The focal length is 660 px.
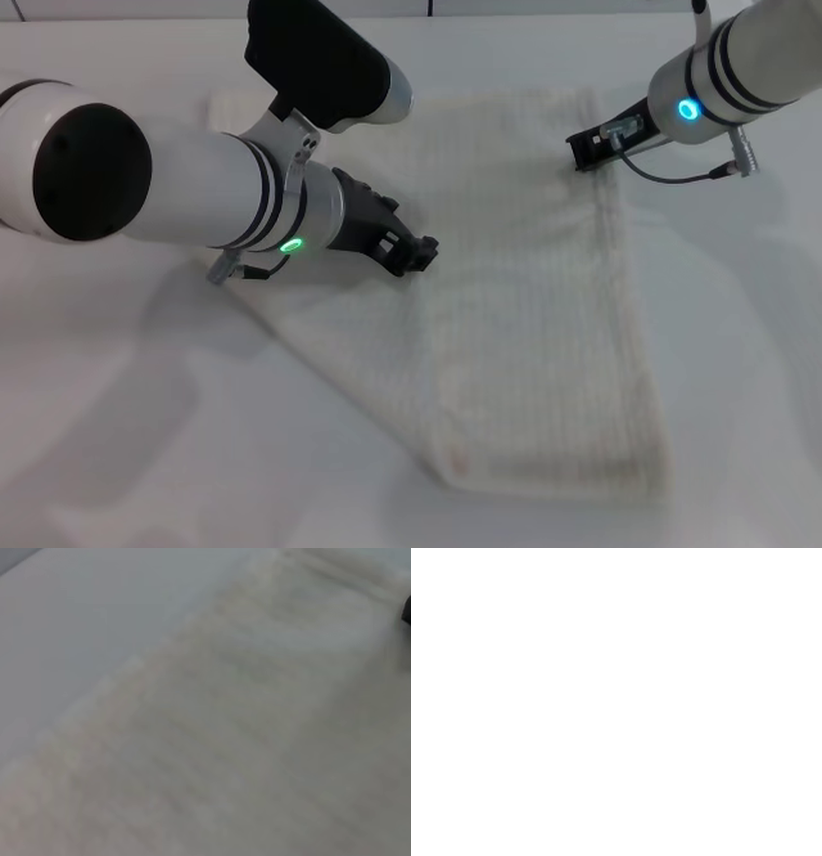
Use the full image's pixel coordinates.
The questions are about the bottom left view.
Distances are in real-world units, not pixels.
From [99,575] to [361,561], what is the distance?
0.491ft

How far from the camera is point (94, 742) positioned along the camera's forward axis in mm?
308

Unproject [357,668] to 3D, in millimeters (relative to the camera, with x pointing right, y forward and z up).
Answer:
(74, 319, 16)

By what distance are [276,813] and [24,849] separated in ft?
0.35

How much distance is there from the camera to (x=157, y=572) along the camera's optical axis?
382 millimetres

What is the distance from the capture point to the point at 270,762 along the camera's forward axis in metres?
0.29

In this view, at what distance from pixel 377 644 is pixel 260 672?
0.197 ft

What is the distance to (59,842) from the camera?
0.28m

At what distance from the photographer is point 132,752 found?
30.3 cm

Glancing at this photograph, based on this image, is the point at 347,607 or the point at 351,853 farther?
the point at 347,607

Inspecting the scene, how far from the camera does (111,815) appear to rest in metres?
0.28

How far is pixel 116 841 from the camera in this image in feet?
0.90

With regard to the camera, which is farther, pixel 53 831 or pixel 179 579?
pixel 179 579

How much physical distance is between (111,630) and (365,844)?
175 millimetres

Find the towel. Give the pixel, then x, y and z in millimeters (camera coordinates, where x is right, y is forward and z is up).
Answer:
[264,798], at (25, 280, -41)

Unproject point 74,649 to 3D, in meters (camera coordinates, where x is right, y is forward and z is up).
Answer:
(-0.069, 0.350, 0.028)

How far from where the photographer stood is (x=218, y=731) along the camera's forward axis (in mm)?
305
